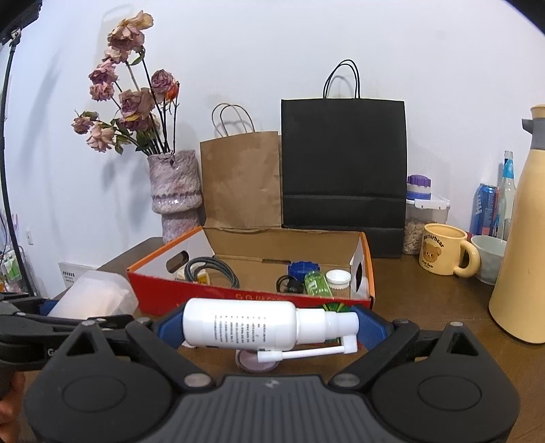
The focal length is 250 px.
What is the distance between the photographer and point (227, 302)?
121 mm

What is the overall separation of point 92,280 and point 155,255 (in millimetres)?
202

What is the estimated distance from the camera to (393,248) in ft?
1.59

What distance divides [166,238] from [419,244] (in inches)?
23.64

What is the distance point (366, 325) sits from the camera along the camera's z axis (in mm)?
113

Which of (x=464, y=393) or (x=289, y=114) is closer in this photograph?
(x=464, y=393)

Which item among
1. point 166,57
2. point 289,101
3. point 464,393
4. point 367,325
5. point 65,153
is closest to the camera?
point 464,393

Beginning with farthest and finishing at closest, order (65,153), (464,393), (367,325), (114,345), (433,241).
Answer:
1. (65,153)
2. (433,241)
3. (367,325)
4. (114,345)
5. (464,393)

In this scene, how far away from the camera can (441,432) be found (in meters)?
0.03

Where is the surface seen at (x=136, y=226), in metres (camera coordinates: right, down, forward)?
(-0.459, -0.064, 0.758)

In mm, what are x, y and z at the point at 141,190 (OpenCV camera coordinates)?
(-415, -175, 706)

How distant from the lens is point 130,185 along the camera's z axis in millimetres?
709

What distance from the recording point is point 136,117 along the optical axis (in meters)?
0.42

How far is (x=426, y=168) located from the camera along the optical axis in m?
0.52

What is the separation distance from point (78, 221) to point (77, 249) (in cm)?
14.3

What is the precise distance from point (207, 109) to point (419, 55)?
57.2 centimetres

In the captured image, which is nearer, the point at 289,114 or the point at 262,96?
the point at 289,114

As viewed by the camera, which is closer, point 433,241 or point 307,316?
point 307,316

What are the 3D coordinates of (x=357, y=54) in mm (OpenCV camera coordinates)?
(201, -461, 453)

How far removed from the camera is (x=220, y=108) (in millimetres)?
571

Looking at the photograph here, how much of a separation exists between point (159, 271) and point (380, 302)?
0.35 metres

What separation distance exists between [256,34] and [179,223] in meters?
0.53

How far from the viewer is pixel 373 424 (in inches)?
1.55
